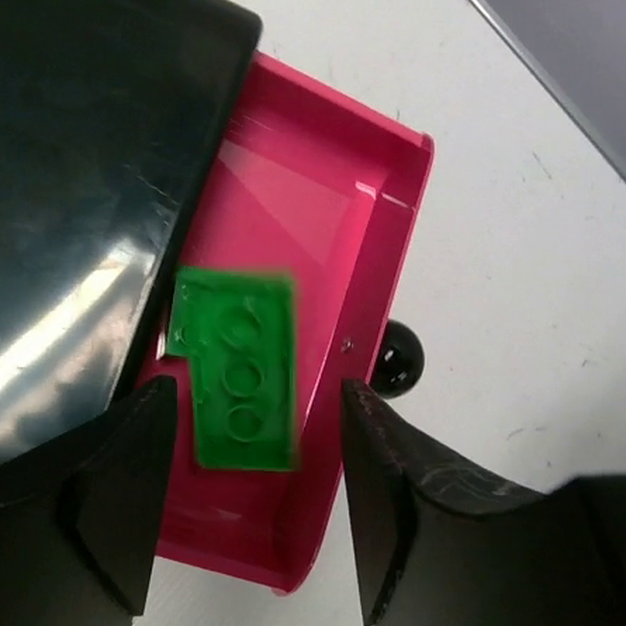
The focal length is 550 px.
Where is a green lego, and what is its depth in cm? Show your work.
Pixel: (232, 325)
Endpoints: (230, 273), (230, 467)
Apparent size = 467 − 273 = 194 px
Real size ≈ 6.5 cm
Distance = focal length × real size / apparent size = 550 × 6.5 / 194 = 18.4 cm
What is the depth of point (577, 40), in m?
0.46
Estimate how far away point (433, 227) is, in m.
0.40
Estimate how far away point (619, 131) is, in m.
0.48
